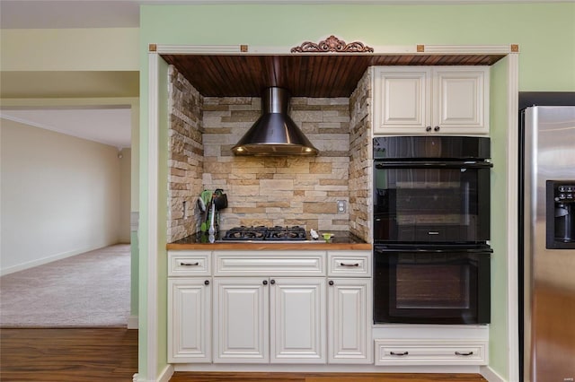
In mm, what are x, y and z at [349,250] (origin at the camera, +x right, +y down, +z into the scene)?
(428, 410, 2156)

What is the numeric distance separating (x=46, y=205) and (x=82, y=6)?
5.46 metres

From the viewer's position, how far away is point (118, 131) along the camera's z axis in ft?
21.2

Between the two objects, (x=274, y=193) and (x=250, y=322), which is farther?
(x=274, y=193)

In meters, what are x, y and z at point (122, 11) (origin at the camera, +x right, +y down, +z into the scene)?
(-1.10, -1.20, 2.10)

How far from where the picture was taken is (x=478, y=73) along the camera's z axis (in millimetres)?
2148

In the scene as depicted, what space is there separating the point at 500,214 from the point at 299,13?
6.11 feet

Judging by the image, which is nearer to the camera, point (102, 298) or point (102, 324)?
point (102, 324)

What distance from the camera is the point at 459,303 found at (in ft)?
6.97

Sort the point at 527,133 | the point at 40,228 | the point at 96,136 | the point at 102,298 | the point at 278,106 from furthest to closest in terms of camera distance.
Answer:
the point at 96,136, the point at 40,228, the point at 102,298, the point at 278,106, the point at 527,133

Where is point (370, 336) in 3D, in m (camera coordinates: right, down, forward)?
(0.57, 1.00, 2.15)

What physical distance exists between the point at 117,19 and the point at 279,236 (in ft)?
6.30

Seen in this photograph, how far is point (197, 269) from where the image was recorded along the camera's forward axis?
217 centimetres

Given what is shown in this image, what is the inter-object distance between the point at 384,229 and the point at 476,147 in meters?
0.82

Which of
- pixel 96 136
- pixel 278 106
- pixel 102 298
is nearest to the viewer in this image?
pixel 278 106

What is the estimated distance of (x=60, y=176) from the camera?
21.4ft

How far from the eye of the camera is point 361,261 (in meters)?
2.15

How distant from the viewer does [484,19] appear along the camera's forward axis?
203 cm

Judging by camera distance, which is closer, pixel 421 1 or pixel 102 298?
pixel 421 1

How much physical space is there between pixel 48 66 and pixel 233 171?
5.27 ft

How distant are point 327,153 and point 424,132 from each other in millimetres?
932

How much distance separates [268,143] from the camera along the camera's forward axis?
8.04 ft

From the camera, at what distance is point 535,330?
1916mm
